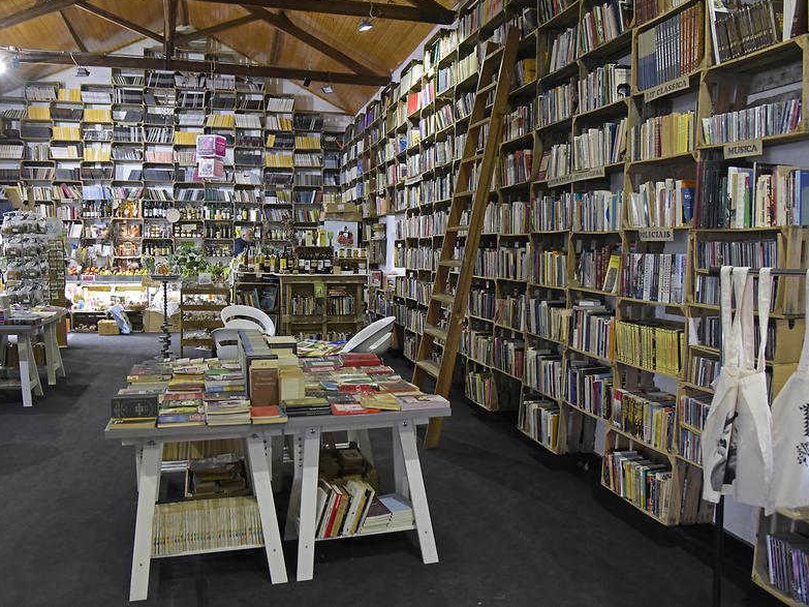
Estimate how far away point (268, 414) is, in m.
2.842
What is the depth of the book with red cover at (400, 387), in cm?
345.7
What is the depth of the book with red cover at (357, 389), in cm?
338.4
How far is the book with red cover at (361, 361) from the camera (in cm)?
403.1
